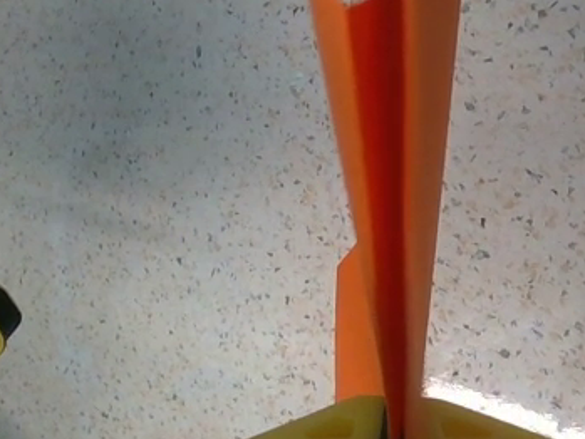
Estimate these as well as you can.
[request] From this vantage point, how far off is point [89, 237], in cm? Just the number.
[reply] 39.8
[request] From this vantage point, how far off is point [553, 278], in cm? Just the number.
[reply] 21.7
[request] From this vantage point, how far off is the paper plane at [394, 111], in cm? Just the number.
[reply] 9.1
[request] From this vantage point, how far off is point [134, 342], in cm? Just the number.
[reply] 38.1
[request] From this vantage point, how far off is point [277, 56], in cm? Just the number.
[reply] 28.7
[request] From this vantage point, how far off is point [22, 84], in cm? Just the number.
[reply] 42.6
